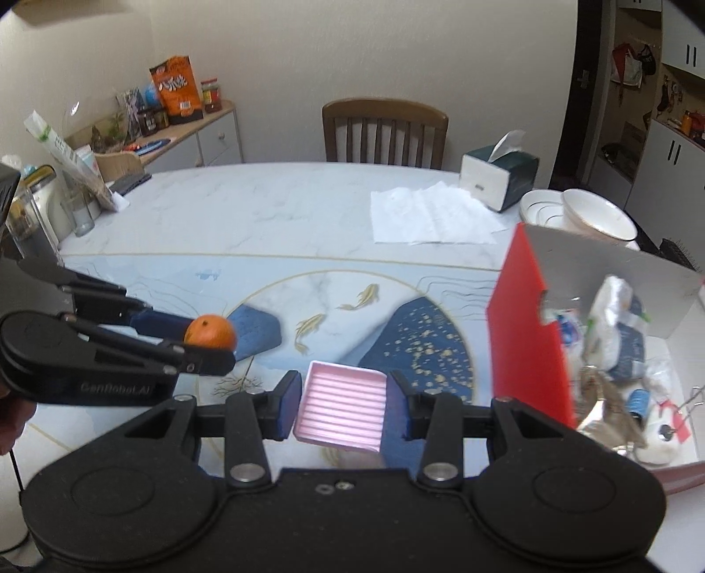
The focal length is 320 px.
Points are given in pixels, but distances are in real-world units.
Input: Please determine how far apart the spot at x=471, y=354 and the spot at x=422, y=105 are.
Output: 991 mm
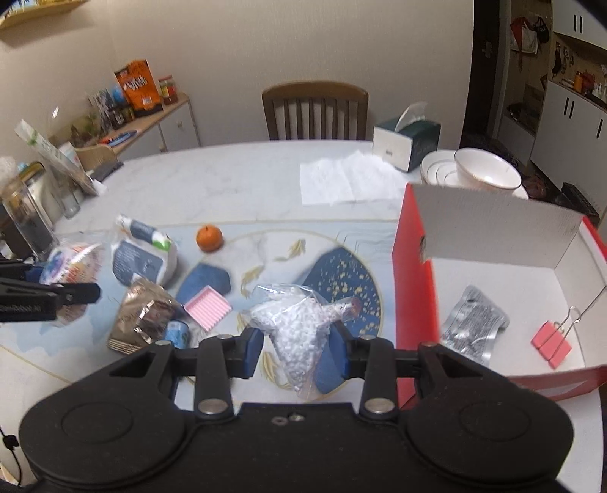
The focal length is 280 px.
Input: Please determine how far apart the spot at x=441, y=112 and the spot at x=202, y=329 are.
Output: 1320 mm
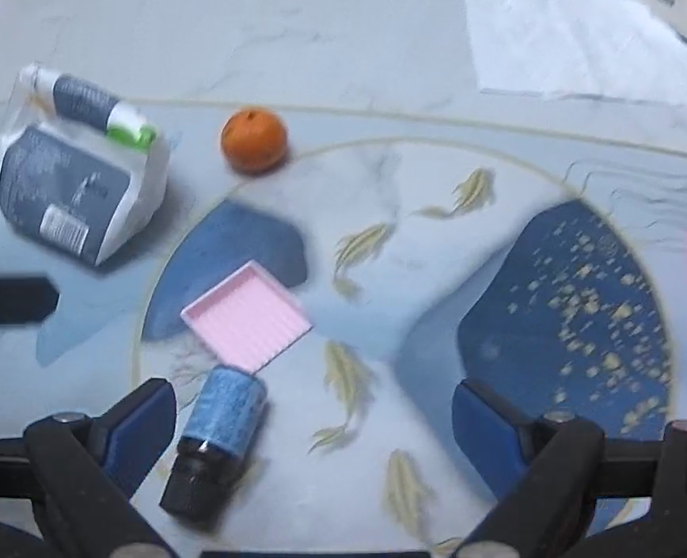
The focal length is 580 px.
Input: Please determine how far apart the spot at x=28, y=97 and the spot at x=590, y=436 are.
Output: 317 mm
